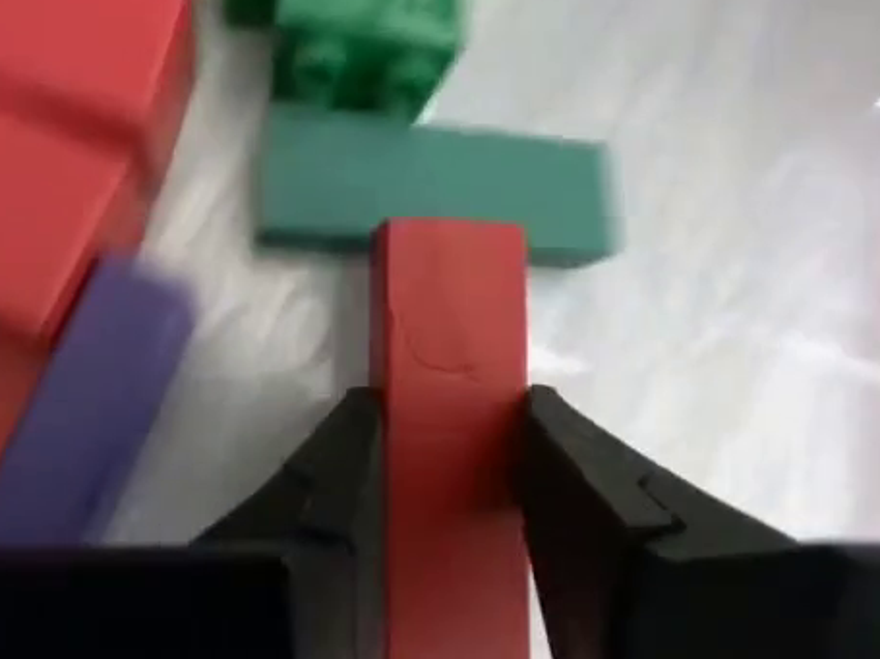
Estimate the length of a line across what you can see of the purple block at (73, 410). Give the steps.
Actual size ≈ 1.7 cm
Edges: (35, 392), (141, 443)
Size in the image = sqrt((141 - 35)^2 + (443 - 392)^2) = 118 px
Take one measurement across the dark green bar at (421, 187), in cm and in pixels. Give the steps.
Actual size ≈ 7.3 cm
Edges: (259, 171), (609, 206)
Size in the image = sqrt((609 - 259)^2 + (206 - 171)^2) = 352 px
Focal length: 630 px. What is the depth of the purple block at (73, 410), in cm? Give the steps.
Depth = focal length * actual size / size in the image = 630 * 1.7 / 118 = 9.1 cm
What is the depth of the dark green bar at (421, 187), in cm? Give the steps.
Depth = focal length * actual size / size in the image = 630 * 7.3 / 352 = 13.1 cm
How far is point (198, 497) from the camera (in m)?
0.12
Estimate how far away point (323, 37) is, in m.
0.11
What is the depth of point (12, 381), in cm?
9.5
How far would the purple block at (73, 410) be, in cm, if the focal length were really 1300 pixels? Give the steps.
Depth = focal length * actual size / size in the image = 1300 * 1.7 / 118 = 18.7 cm
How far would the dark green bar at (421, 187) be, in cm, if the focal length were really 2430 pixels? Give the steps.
Depth = focal length * actual size / size in the image = 2430 * 7.3 / 352 = 50.4 cm
